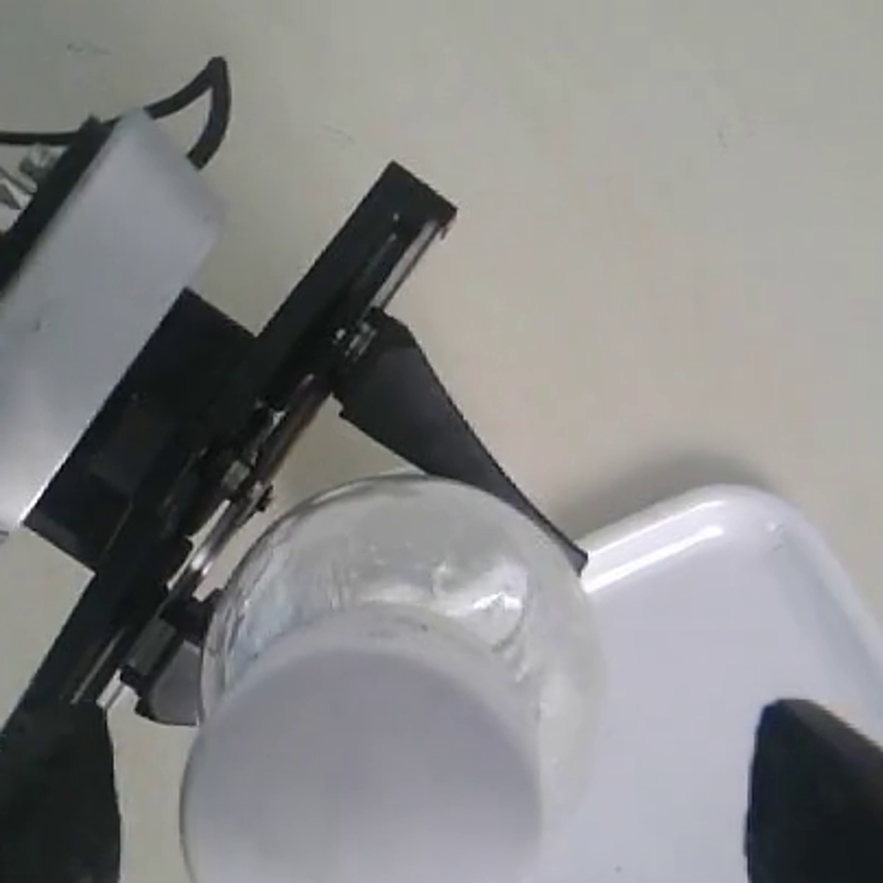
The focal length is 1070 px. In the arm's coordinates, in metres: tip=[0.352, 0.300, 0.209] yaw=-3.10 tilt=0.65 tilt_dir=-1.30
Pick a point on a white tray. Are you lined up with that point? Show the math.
White tray: pixel (731, 613)
Where the gripper would land, going straight down: (439, 787)
Offset right in the picture: about 0.061 m
Offset up in the picture: about 0.056 m
Picture right, in the arm's axes = (cos(yaw), sin(yaw)) = (cos(-3.10), sin(-3.10)) = (-0.999, -0.042)
Picture up, in the arm's axes = (-sin(yaw), cos(yaw)) = (0.042, -0.999)
Move = offset right * picture right + offset up * picture up = 0.061 * (-0.999, -0.042) + 0.056 * (0.042, -0.999) = (-0.059, -0.059) m
Goal = tip + move = (0.352, 0.300) + (-0.059, -0.059) = (0.293, 0.241) m
Length of the move = sqrt((-0.059)^2 + (-0.059)^2) = 0.083 m
Lined up (within 0.02 m)? 0.083 >= 0.02, so no
